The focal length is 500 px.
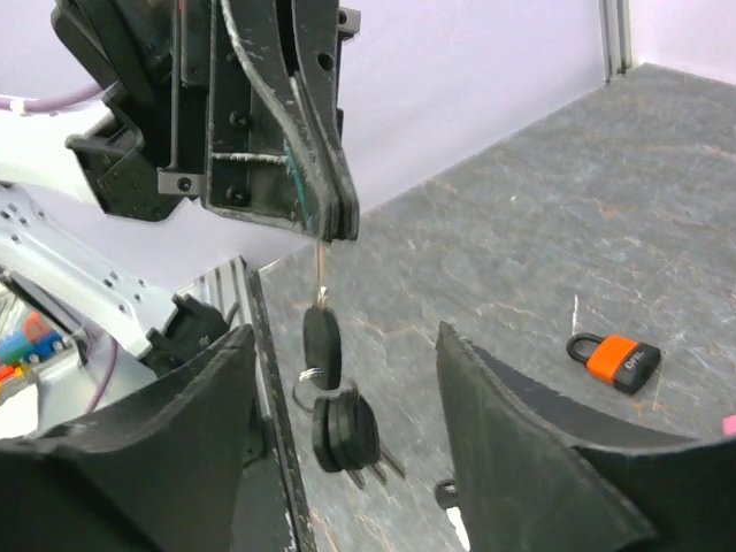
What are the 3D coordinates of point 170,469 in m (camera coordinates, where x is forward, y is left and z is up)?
(0.077, 0.031, -0.031)

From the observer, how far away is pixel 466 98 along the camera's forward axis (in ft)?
2.680

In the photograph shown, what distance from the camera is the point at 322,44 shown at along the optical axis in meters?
0.192

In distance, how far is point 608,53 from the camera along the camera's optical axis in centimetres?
84.5

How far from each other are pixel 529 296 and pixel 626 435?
0.494 m

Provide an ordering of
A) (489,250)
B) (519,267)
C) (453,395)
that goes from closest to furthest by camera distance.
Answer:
(453,395) < (519,267) < (489,250)

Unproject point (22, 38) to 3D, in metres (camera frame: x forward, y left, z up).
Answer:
(0.594, 0.427, 0.293)

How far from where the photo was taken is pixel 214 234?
2.675ft

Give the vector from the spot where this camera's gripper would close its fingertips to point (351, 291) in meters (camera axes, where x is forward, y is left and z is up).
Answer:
(0.518, 0.016, -0.003)

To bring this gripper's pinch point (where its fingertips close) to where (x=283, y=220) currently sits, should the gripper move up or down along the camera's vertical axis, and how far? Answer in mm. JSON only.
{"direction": "up", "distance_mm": 37}

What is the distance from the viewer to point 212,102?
193mm

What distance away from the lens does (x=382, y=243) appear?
0.719 meters

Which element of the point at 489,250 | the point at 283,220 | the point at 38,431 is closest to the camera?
the point at 283,220

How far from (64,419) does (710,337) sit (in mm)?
794

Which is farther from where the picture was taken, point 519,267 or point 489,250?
point 489,250

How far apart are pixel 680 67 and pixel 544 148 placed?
0.802 ft

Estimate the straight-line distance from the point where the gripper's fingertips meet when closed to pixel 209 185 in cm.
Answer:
9.5

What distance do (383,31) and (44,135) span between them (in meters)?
0.533

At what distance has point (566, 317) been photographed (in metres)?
0.507

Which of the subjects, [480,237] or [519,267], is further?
[480,237]

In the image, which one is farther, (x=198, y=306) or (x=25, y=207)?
(x=198, y=306)

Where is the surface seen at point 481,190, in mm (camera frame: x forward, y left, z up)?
(718, -162, 123)

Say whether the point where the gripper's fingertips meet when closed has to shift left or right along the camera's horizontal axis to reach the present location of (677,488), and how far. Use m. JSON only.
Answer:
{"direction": "right", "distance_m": 0.034}

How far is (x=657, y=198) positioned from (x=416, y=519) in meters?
0.442

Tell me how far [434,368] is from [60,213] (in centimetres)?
59.5

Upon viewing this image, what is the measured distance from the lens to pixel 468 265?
61.8cm

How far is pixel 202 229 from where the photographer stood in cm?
80.5
